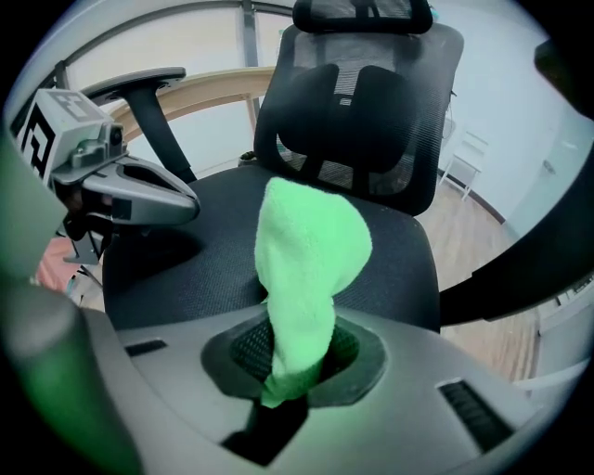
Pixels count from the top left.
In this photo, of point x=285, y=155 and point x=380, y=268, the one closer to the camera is point x=380, y=268.
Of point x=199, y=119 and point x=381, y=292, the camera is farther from point x=199, y=119.
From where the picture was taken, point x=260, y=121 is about 32 cm away.
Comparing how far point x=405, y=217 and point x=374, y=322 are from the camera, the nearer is point x=374, y=322.
